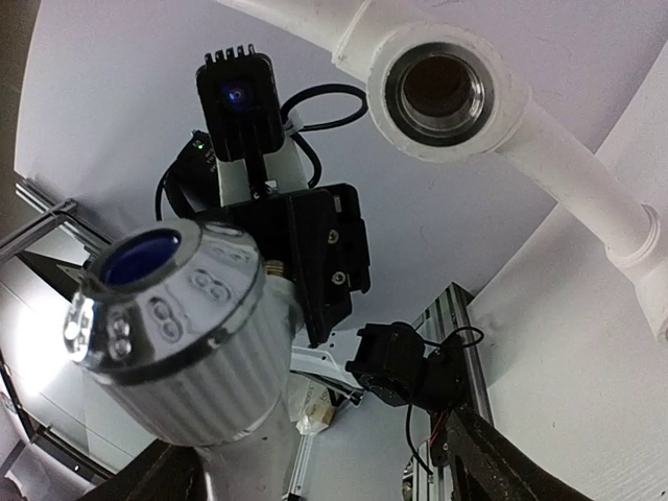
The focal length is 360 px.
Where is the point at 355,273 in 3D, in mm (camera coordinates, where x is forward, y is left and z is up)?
(194, -16, -12)

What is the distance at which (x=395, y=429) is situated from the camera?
527mm

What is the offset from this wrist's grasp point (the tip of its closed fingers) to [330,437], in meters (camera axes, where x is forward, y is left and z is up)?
(0.632, -0.006, -0.362)

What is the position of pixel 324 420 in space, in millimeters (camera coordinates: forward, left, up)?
(742, 5, -376)

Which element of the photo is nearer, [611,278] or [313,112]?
[611,278]

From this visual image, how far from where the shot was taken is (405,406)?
0.542m

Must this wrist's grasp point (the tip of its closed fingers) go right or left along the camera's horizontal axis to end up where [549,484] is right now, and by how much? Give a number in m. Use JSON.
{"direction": "right", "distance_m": 0.043}

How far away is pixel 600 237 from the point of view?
12.6 cm

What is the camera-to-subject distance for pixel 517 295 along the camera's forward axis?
44.8cm

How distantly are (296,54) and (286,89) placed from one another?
0.052 meters

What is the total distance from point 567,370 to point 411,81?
35.4cm

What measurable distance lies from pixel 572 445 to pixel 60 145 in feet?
2.985

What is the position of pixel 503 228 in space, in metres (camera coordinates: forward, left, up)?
(0.509, -0.272, 0.035)

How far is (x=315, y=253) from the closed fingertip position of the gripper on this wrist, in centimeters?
9.9

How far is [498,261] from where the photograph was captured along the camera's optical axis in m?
0.536

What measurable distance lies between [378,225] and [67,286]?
0.562 meters

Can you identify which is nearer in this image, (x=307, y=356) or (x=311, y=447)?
(x=307, y=356)

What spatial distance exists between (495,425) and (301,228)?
0.343 metres

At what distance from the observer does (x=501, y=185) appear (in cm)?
47.9

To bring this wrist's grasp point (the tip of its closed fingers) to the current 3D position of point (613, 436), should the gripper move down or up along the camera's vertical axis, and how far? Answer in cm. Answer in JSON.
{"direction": "down", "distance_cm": 10.5}

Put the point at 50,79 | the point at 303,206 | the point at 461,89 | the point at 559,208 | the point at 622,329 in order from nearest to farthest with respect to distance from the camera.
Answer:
the point at 461,89 → the point at 303,206 → the point at 622,329 → the point at 559,208 → the point at 50,79

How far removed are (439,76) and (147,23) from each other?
0.559 metres

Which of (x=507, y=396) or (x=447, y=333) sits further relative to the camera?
(x=447, y=333)

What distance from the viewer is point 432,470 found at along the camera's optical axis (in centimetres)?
38.3

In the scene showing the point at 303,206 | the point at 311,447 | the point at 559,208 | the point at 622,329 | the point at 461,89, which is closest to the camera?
the point at 461,89

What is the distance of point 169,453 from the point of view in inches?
2.67

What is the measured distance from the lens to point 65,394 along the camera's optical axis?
1.896 metres
